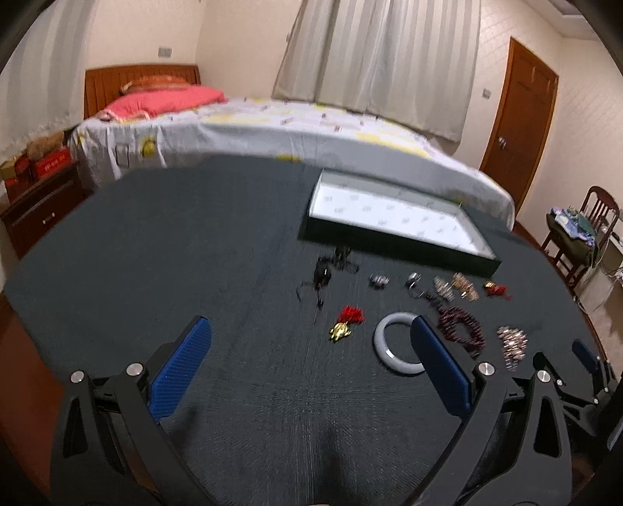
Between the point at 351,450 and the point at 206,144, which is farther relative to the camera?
the point at 206,144

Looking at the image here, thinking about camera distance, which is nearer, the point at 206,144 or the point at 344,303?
the point at 344,303

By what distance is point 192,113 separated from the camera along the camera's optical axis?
897 mm

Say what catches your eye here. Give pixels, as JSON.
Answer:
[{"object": "pale bangle", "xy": [397, 343]}]

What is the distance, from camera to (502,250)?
408 mm

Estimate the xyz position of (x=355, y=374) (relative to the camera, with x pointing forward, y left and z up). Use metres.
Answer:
(0.184, -0.038, -0.105)

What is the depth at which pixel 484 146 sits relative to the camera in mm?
1718

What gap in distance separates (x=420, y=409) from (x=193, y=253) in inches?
11.60

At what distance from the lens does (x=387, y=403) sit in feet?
0.535

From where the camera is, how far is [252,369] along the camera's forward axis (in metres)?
0.175

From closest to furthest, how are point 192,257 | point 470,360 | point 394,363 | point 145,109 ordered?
1. point 470,360
2. point 394,363
3. point 192,257
4. point 145,109

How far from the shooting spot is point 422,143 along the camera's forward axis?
111.0 centimetres

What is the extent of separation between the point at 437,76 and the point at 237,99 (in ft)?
5.666

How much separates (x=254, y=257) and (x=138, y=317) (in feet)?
0.498

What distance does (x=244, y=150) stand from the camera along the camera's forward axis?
2.239 feet

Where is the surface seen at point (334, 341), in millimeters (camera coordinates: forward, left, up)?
(209, -21, -82)

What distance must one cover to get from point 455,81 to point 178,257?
2.312 m

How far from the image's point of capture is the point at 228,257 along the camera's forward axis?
0.276 m
